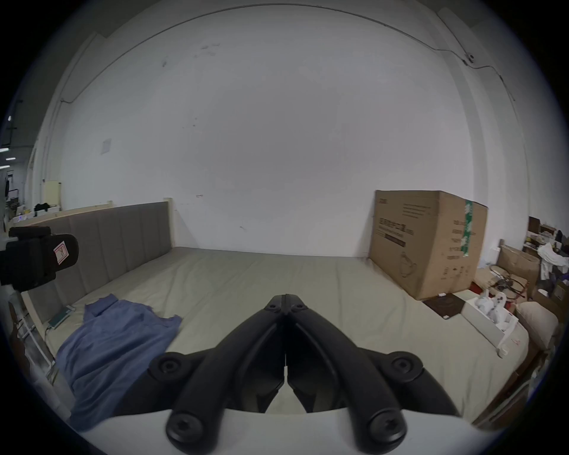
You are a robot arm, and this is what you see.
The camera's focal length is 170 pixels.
**Question:** Quick one: depth of the spot at (300, 126)? A rough figure will do.
**Answer:** 100 centimetres

**Question:** Estimate depth: the spot at (298, 211). A rough figure will do.
**Answer:** 111 centimetres

**Question:** From this vantage point, how far off is the spot at (216, 307)? A rough figure will do.
**Answer:** 54 centimetres

**Question:** The spot at (199, 119) — depth? A rough figure will do.
**Answer:** 99 centimetres

**Question:** What is the distance between the camera and the spot at (349, 115)? A rough figure will do.
**Answer:** 97 centimetres

**Question:** So how far away from us is the spot at (166, 187) in this picture? A rough figure will do.
**Answer:** 109 centimetres

**Question:** What's the depth of the spot at (339, 166) in this frame? A rough figure will do.
**Answer:** 105 centimetres

**Question:** Could you tell me how far apart the spot at (300, 126) and the spot at (216, 307) really are? A rough figure will do.
**Answer:** 113 centimetres

